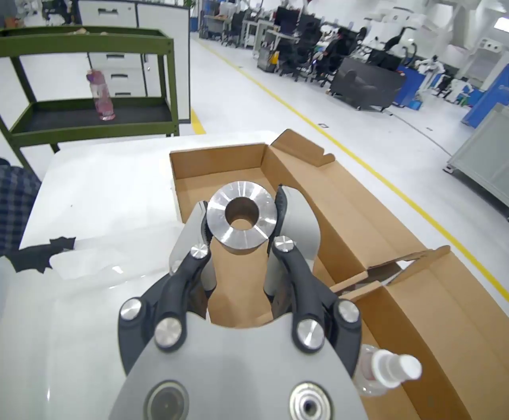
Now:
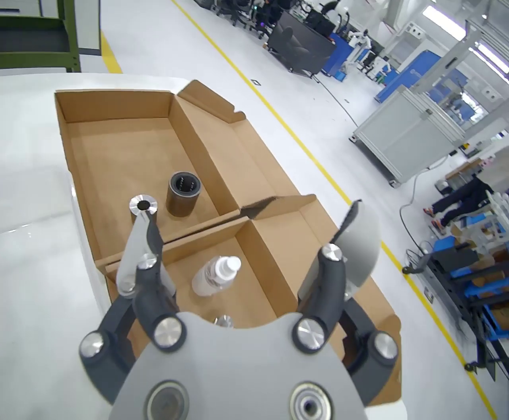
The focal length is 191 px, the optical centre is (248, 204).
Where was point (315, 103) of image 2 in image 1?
[391, 135]
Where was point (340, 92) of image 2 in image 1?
[419, 121]
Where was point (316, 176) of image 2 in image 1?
[409, 217]
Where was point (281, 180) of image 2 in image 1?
[391, 228]
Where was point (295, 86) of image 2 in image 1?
[365, 122]
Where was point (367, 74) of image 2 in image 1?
[446, 99]
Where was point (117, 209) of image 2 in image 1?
[220, 265]
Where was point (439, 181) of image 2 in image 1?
out of view
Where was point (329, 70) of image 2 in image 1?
[401, 101]
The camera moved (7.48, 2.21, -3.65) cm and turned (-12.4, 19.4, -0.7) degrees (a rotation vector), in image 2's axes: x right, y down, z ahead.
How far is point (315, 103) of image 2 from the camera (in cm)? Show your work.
Match in image 1: (391, 135)
Lens distortion: too large to triangulate
Depth by eye: about 278.6 cm
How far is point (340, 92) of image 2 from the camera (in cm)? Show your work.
Match in image 1: (419, 121)
Lens distortion: too large to triangulate
Depth by eye: about 388.4 cm
